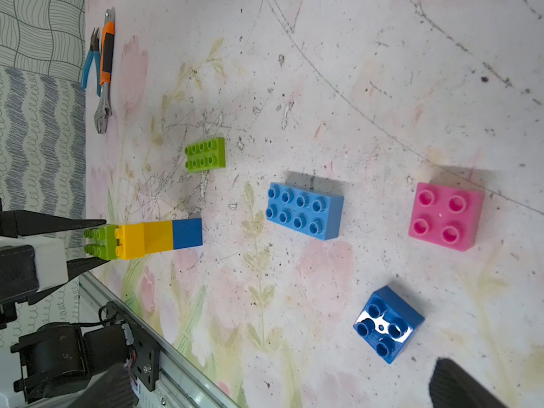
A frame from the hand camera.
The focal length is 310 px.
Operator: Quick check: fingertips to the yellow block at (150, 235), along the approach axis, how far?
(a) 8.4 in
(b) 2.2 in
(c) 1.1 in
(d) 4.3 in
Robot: (a) 8.4 in
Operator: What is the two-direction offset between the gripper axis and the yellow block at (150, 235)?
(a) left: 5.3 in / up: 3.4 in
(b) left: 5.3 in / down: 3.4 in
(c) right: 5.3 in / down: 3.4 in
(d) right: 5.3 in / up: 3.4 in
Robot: (b) left: 5.3 in / down: 3.4 in
